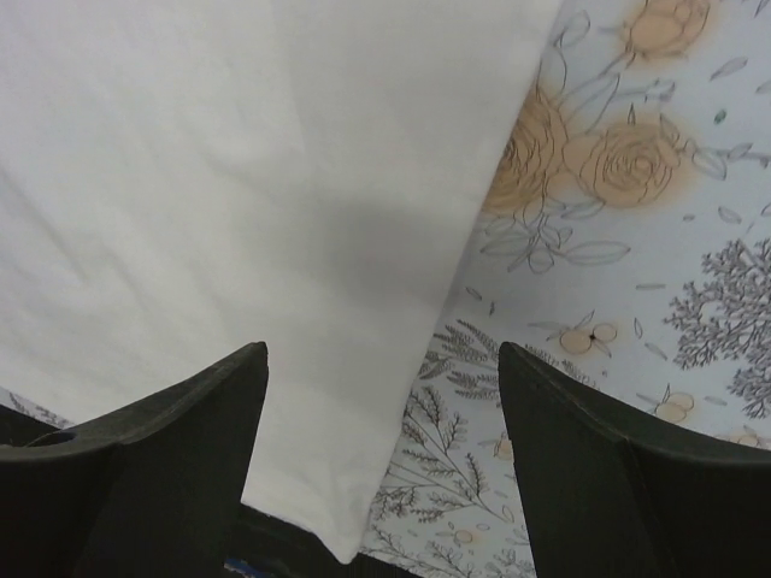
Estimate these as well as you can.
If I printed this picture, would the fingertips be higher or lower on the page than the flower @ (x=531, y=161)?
Lower.
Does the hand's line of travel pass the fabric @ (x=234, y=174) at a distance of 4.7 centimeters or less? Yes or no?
no
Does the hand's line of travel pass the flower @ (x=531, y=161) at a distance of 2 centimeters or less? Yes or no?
no
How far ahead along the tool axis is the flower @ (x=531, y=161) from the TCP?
54 millimeters forward.
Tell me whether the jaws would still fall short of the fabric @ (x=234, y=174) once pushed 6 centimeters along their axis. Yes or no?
yes
